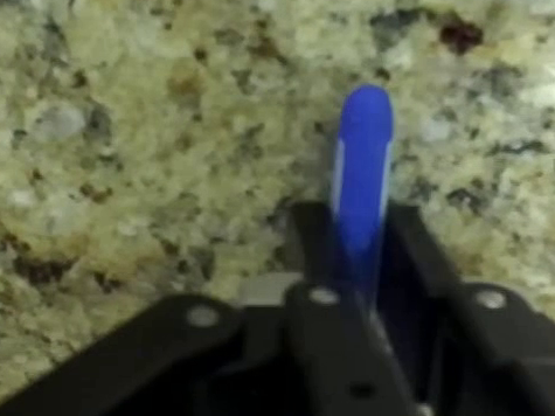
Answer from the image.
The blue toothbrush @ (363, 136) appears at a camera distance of 0.15 m.
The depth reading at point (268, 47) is 0.17 m.
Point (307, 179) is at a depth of 0.18 m.
